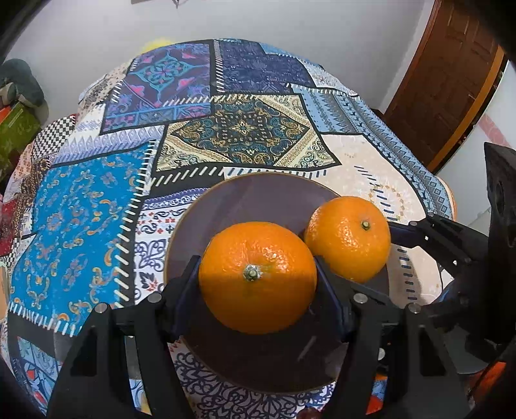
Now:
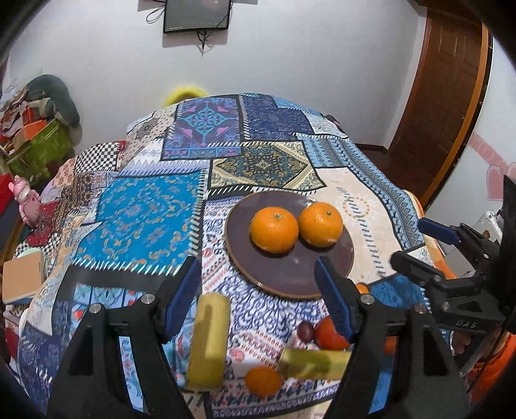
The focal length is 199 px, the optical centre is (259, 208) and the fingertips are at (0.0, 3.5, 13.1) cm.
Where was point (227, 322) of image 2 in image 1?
out of view
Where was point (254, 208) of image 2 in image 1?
[222, 214]
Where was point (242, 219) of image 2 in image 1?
[197, 240]
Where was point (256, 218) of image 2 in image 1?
[214, 248]
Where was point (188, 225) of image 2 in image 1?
[112, 253]
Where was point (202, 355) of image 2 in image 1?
out of view
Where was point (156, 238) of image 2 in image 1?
[74, 277]
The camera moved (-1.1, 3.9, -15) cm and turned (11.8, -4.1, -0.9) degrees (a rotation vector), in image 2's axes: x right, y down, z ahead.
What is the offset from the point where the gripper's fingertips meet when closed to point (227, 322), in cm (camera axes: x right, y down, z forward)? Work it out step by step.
Same point in image 1: out of view, so can't triangulate
Depth ≈ 17.7 cm
Right of the camera ≈ -3.2 cm
Down from the camera ≈ 11.6 cm
From the fingertips = (right, down, depth) − fingertips = (-3.2, 11.6, 17.7) − (0.0, 3.5, 13.1) = (-3.2, 8.1, 4.6) cm
Would closing now pinch that exact spot? no
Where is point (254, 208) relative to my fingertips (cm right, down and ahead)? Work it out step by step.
Same point in image 1: (222, 214)
Lens distortion: small
Corrected for the turn = (222, 214) rotated by (-11.8, 4.1, 0.9) degrees = (235, 255)
Shift in y = 255 − 208 = 47 px
Pixels from centre = 255 − 208 = 47 px
Depth = (focal length × move down − pixels from centre × move ahead) ÷ shift = (199 × 3.9 − 47 × (-15)) ÷ 47 = (776.1 − (-705)) ÷ 47 = 1481.1 ÷ 47 = 31.5 cm
Right of the camera = (x − centre x) × depth ÷ focal length = (254 − 259) × 31.5 ÷ 199 = -0.8 cm
Down from the camera = (y − centre y) × depth ÷ focal length = (208 − 208) × 31.5 ÷ 199 = 0.0 cm
From the fingertips = (right, down, depth) − fingertips = (-0.8, 0.0, 31.5) − (0.0, 3.5, 13.1) = (-0.8, -3.5, 18.4) cm
Would closing now pinch that exact spot? no
